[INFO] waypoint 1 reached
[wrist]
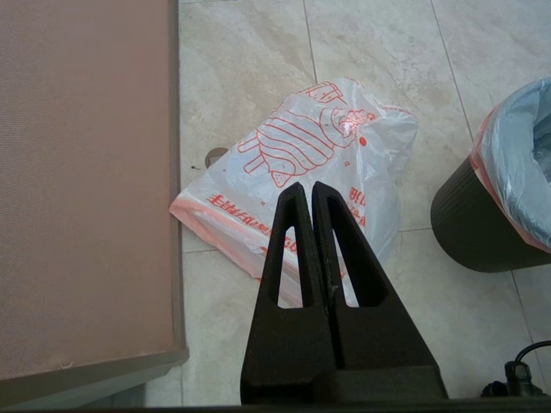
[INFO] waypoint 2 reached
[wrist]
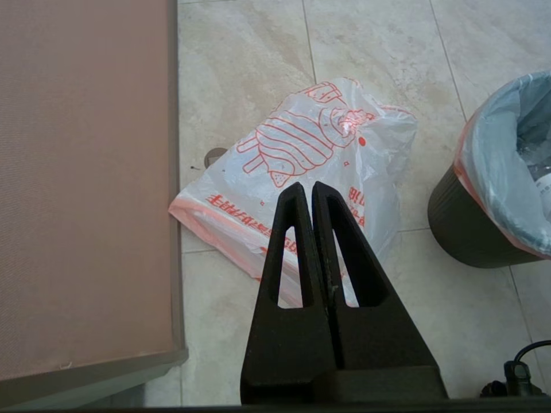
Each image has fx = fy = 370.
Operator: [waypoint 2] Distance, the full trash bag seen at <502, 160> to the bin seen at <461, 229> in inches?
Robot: 6.8 inches.
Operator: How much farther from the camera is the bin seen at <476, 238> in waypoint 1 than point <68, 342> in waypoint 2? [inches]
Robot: 9.1 inches.
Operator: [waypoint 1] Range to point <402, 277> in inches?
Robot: 28.6 inches.
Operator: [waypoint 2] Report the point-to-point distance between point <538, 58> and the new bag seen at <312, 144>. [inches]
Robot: 28.4 inches.
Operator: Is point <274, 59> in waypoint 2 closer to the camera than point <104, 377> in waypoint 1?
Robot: No.
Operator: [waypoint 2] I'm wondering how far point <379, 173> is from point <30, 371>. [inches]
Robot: 22.1 inches.
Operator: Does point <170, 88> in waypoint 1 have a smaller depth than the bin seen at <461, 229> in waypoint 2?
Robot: No.
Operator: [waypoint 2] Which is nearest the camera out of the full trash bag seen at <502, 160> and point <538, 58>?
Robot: The full trash bag seen at <502, 160>.
